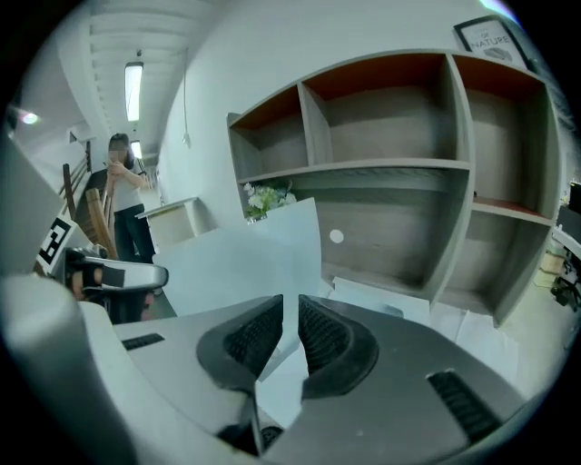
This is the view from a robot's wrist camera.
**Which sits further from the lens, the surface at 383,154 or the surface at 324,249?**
The surface at 324,249.

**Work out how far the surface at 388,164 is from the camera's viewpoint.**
19.5 centimeters.

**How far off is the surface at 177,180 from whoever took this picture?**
157.9 centimeters.

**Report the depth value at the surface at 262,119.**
39.0 centimeters.

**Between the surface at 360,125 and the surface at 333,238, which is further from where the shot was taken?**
The surface at 333,238.

